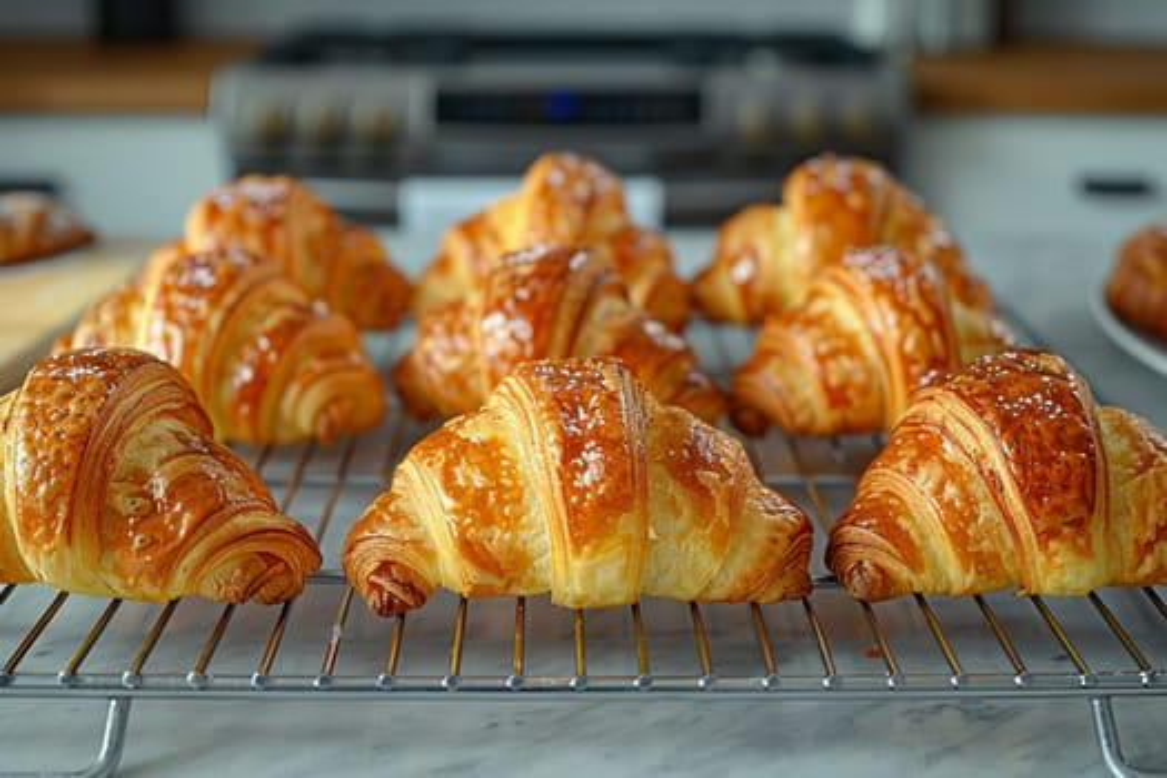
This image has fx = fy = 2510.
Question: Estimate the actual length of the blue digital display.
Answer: 0.28 meters

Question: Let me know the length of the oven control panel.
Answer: 0.75 meters

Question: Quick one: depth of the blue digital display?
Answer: 2.71 meters

